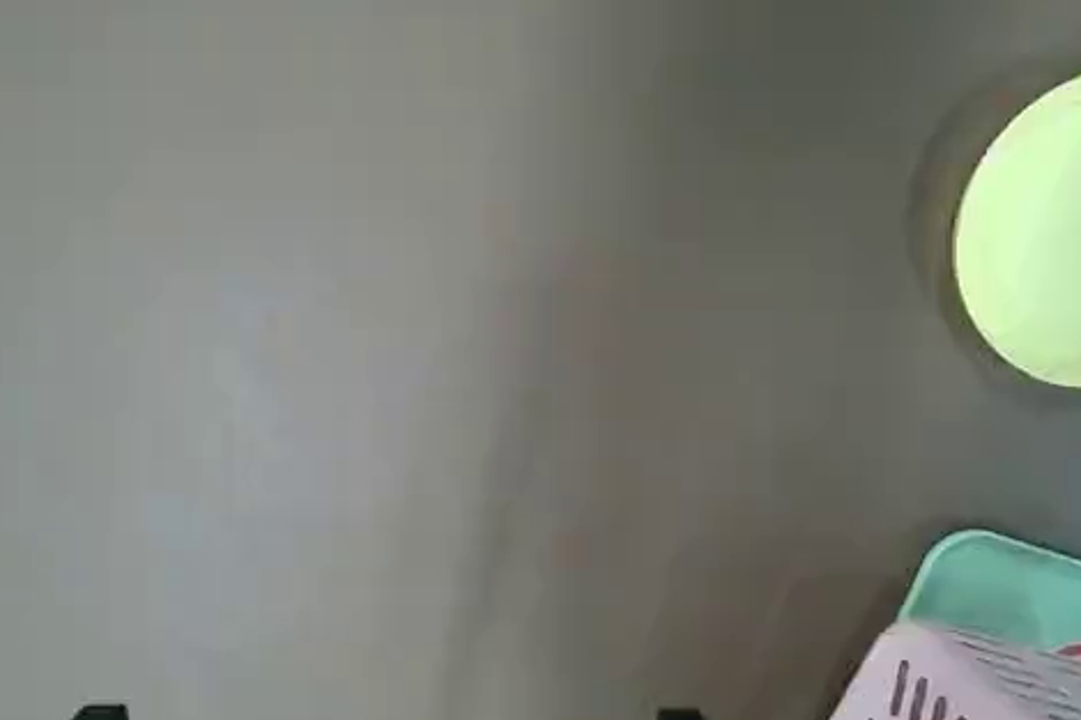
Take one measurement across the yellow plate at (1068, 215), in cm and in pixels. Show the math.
True size: about 17.7 cm
Opposite edges: (1064, 83), (1064, 385)
Size in pixels = 385 - 83 = 302 px
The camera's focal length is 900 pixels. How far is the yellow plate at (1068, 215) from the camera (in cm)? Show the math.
Depth = focal length * true size / size in pixels = 900 * 17.7 / 302 = 52.7 cm
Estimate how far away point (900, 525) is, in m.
0.577
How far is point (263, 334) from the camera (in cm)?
55.0
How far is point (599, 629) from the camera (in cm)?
59.1
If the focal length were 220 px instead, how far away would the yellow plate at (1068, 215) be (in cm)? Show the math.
Depth = focal length * true size / size in pixels = 220 * 17.7 / 302 = 12.9 cm
